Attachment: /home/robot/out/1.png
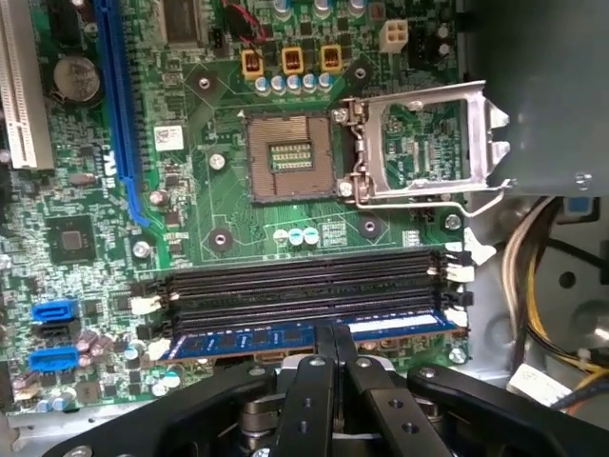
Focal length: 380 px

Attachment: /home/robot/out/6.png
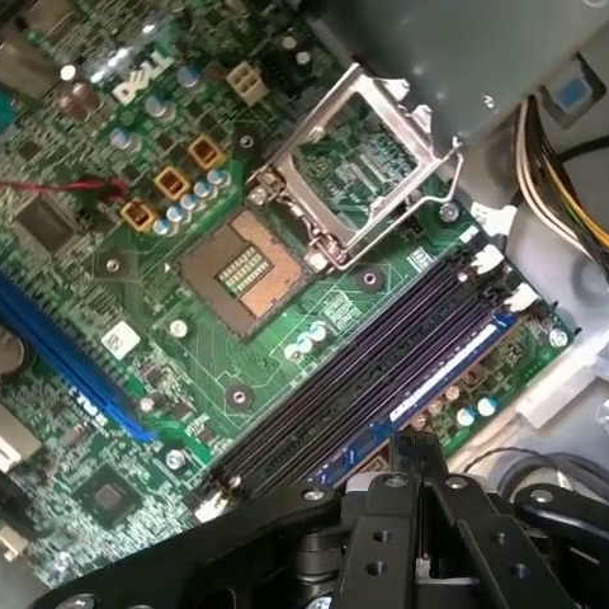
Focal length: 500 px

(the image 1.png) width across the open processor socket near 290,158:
4.0 cm
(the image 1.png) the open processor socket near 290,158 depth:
18.2 cm
